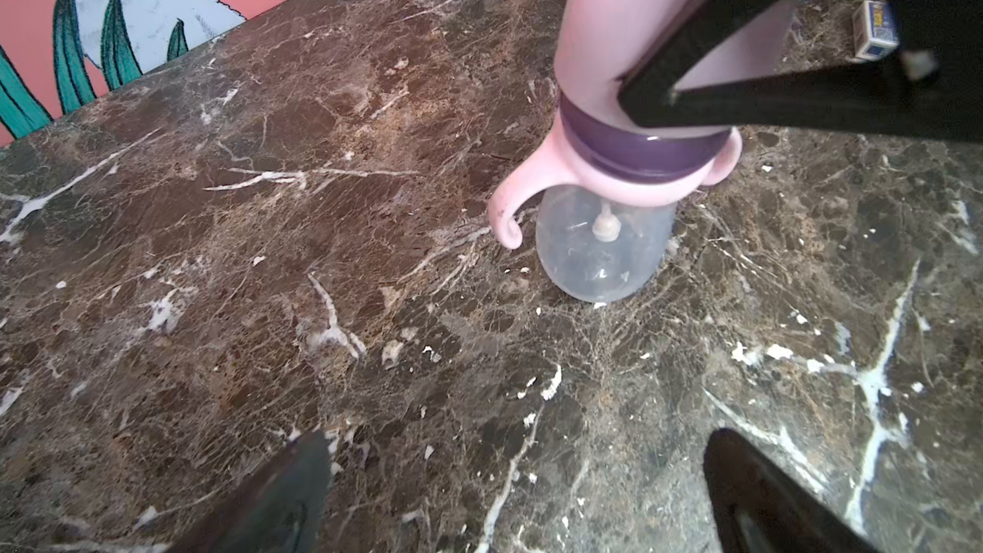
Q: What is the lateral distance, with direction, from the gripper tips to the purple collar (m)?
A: 0.039 m right.
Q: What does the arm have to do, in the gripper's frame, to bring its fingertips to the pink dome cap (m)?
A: 0.029 m right; 0.091 m up; 0.063 m forward.
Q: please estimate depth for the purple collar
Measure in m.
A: ~0.132 m.
